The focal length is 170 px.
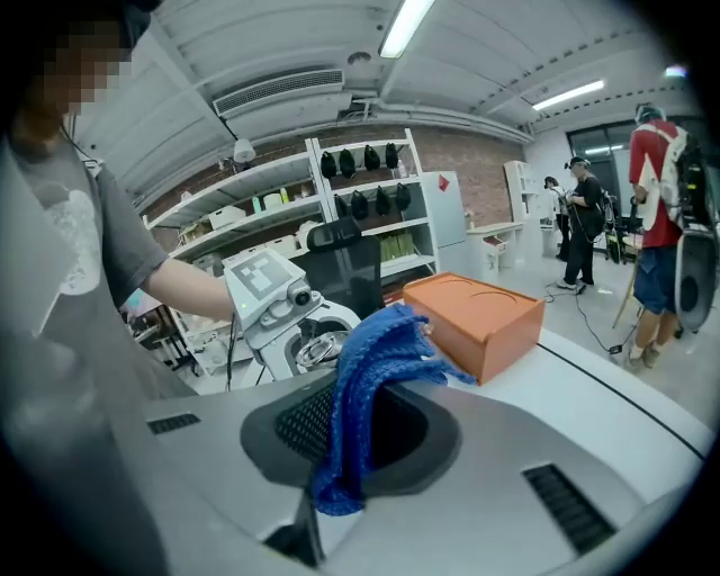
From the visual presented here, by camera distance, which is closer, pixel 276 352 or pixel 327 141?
pixel 276 352

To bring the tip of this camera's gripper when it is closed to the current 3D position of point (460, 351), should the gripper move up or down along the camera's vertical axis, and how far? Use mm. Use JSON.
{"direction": "down", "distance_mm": 42}

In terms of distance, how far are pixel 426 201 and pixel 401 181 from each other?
1.125 feet

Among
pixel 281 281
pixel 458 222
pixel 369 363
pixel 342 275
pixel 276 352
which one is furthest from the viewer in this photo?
pixel 458 222

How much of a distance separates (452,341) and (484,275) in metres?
2.551

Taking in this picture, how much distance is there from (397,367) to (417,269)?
86.50 inches

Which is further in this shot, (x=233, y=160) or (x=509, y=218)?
(x=509, y=218)

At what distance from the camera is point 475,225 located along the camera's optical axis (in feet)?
8.227

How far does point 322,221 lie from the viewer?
196.9 centimetres

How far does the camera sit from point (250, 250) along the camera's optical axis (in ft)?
4.602

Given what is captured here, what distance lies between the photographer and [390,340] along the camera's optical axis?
0.087 meters

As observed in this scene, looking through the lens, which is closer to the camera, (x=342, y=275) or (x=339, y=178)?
(x=342, y=275)

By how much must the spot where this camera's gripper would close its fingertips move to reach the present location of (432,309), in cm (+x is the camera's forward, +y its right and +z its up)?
(17.0, 13.3, 1.2)

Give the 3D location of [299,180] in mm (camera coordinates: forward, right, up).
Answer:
(1833, -726, 1296)

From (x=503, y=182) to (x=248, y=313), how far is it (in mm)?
4320

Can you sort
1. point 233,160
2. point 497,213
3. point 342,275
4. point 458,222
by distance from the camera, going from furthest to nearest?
point 497,213 > point 458,222 > point 233,160 > point 342,275

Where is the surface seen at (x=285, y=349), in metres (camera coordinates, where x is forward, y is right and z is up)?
(0.162, -0.076, -0.066)

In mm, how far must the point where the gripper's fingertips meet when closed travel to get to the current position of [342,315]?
106

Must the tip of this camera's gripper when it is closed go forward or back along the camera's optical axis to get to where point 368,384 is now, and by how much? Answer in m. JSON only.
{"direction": "back", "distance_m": 0.031}

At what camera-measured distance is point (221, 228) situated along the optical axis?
1247mm

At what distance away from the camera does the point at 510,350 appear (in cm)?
17.7

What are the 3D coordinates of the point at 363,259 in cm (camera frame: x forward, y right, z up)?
(102.1, 3.0, 16.2)

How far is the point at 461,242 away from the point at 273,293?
86.42 inches

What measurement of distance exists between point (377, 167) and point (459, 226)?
1158 millimetres

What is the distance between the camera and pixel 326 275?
106.5cm

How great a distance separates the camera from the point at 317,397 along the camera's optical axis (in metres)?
0.073

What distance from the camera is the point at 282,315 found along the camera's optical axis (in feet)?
0.572
